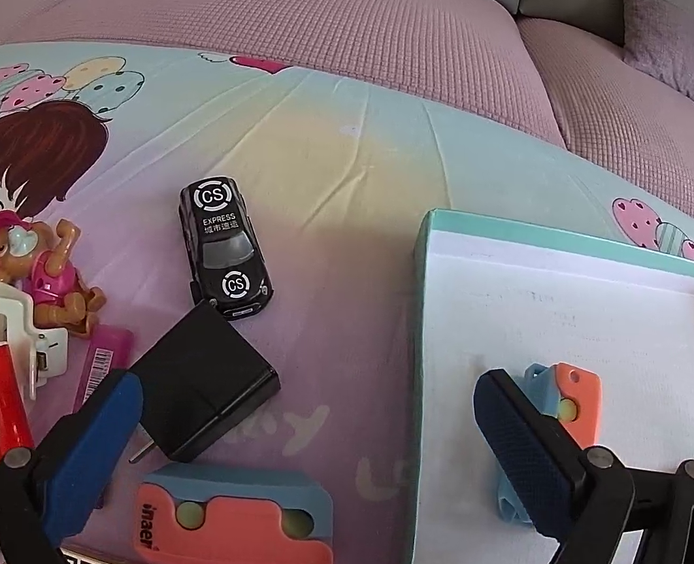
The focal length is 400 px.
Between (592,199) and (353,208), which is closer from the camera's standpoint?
(353,208)

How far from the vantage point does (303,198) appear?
0.693 ft

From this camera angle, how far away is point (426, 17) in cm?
40.4

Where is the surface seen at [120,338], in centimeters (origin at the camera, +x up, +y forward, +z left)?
(-2.5, 15.0, 9.5)

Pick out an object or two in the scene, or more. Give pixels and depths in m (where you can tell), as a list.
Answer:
- teal-rimmed white tray [427,307]
- orange-and-blue toy [572,398]: 0.146 m
- black charger [203,395]: 0.129 m
- black toy car [224,244]: 0.163 m

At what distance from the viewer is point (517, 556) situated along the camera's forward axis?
5.01 inches

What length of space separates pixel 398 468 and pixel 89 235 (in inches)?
7.31

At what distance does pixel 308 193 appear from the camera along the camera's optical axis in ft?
0.701

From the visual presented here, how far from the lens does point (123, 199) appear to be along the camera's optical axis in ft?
0.632

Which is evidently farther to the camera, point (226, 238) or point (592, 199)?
point (592, 199)

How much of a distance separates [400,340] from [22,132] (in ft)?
0.961

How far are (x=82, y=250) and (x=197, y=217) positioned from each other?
0.233ft

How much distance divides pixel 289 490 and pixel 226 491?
22mm

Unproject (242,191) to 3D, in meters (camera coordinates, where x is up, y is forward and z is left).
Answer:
(0.049, 0.208, 0.056)

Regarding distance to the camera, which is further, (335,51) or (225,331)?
(335,51)

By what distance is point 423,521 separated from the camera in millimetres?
134

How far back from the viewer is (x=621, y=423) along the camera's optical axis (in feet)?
0.534

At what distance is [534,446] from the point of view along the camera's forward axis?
0.081 meters
